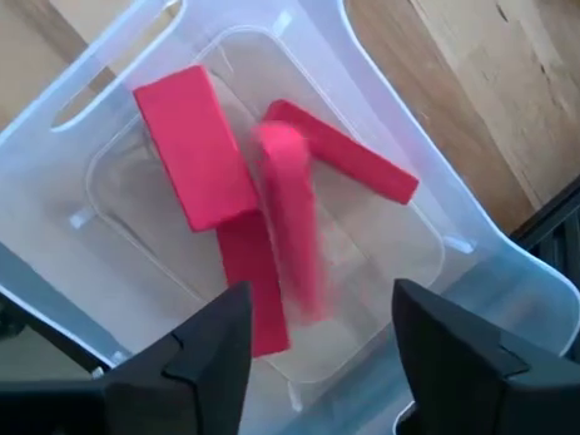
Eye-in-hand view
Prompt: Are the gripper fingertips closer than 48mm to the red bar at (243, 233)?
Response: no

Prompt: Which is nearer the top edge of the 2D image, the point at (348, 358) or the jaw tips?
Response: the jaw tips

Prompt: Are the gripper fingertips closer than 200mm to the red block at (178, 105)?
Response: yes

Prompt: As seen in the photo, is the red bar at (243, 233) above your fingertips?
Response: yes

